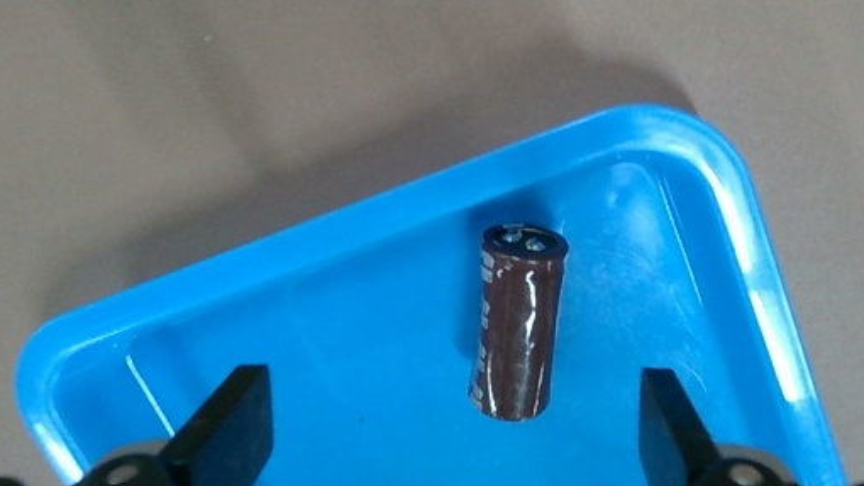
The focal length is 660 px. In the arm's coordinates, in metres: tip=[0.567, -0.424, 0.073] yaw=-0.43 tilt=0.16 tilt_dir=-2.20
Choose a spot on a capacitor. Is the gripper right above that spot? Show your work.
Capacitor: at (519, 320)
Where the gripper would land: (475, 276)
Offset right in the image ≈ 0.016 m
Offset up in the image ≈ -0.003 m
Image right, in the arm's axes = (cos(yaw), sin(yaw)) = (cos(-0.43), sin(-0.43)) = (0.909, -0.417)
Image up, in the arm's axes = (-sin(yaw), cos(yaw)) = (0.417, 0.909)
Move = offset right * image right + offset up * image up = 0.016 * (0.909, -0.417) + (-0.003) * (0.417, 0.909) = (0.013, -0.009) m
Goal = tip + move = (0.567, -0.424) + (0.013, -0.009) = (0.580, -0.433) m
Length of the move = sqrt(0.013^2 + (-0.009)^2) = 0.016 m
Lined up (within 0.02 m)? 0.016 < 0.02, so yes
